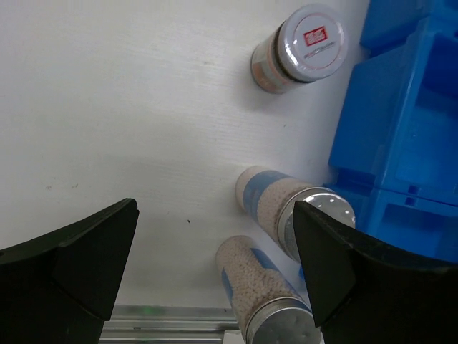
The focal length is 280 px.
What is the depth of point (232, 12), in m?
0.309
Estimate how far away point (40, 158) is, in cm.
29.5
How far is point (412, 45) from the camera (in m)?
0.243
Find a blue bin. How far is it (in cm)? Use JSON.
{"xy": [396, 139], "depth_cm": 24.4}
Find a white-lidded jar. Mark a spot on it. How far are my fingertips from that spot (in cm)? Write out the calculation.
Where the fingertips would meet: pixel (213, 206), depth ~ 14.9 cm
White-lidded jar: pixel (308, 48), depth ~ 23.5 cm
Ahead = object depth - fingertip depth = 23.5 - 14.9 = 8.6 cm
Right of the fingertips ~ 7.6 cm
Down from the fingertips ~ -12.3 cm
Straight-line distance = sqrt(ahead**2 + right**2 + down**2) = sqrt(8.6**2 + 7.6**2 + (-12.3)**2) = 16.8 cm
